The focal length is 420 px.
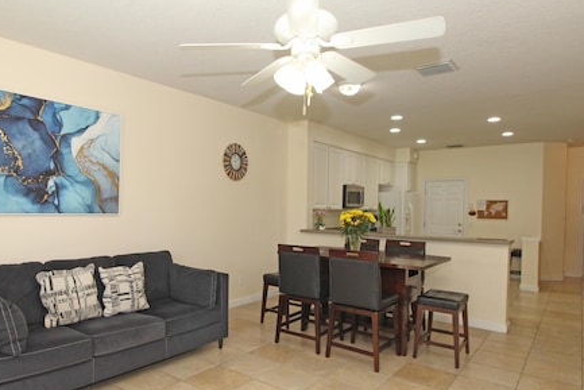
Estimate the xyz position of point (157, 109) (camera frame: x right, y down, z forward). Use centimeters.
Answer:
(-145, -90, 436)

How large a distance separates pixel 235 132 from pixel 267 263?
6.39 feet

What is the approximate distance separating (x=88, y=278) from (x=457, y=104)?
15.3 feet

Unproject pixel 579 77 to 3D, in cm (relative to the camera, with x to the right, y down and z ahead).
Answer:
(272, -111, 448)

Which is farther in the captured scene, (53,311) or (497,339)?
(497,339)

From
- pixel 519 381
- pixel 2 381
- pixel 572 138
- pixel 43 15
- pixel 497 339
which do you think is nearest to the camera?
pixel 2 381

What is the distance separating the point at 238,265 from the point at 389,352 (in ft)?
7.44

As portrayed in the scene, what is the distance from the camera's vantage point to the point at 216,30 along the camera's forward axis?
308cm

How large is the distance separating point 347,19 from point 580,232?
8.25 m

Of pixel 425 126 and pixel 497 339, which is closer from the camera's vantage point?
pixel 497 339

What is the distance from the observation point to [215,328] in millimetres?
3724

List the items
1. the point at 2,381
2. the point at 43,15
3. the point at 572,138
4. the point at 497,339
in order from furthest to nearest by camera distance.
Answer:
the point at 572,138 > the point at 497,339 > the point at 43,15 > the point at 2,381

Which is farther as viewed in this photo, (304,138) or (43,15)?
(304,138)

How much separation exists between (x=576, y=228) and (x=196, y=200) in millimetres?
7992

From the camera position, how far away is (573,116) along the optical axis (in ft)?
20.5

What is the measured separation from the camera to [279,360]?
365 cm

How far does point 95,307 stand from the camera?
10.3ft

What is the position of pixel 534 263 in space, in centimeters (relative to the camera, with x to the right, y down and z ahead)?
(395, 116, 740)

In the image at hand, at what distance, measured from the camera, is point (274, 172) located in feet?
20.2

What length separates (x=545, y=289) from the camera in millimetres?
7576

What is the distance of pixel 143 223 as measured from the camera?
420 cm

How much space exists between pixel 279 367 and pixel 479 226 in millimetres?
6734

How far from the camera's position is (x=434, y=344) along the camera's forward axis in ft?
12.9
